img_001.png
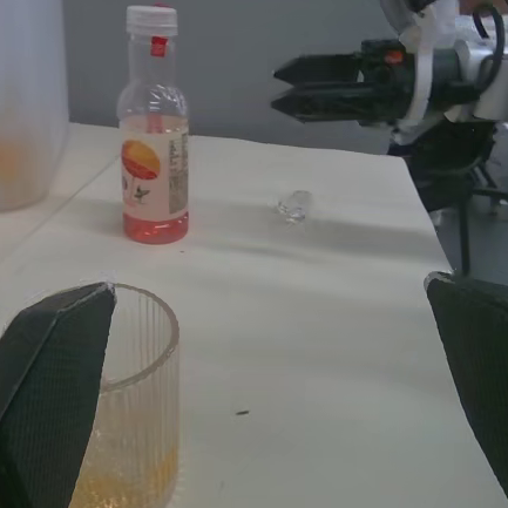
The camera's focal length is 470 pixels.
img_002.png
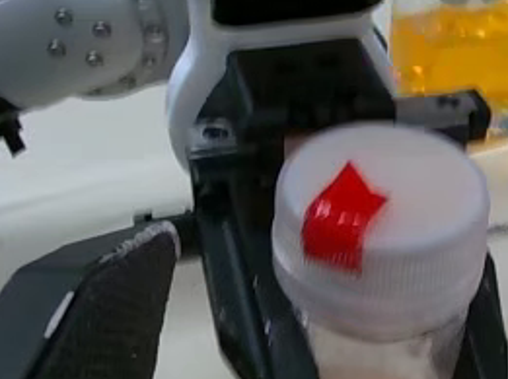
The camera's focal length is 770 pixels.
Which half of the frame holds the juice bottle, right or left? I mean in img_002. right
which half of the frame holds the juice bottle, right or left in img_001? left
